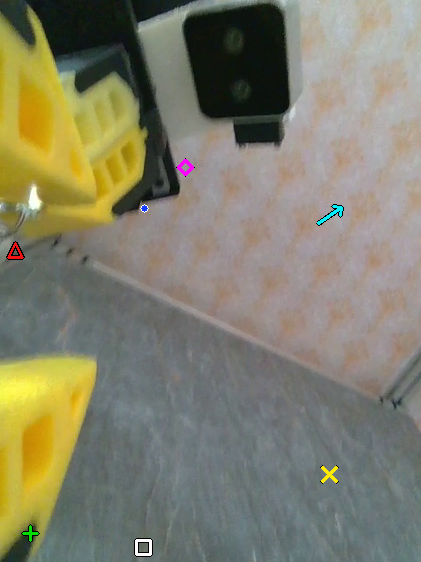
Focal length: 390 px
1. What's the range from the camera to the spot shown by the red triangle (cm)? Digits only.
59.5
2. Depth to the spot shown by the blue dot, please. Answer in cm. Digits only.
71.2
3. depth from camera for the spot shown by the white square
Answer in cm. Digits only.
30.3
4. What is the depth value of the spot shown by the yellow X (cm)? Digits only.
46.4
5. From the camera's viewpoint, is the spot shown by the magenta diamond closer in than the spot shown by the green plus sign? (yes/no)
no
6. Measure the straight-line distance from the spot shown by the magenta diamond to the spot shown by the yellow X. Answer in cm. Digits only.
51.3
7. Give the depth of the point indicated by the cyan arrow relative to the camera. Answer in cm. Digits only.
66.5
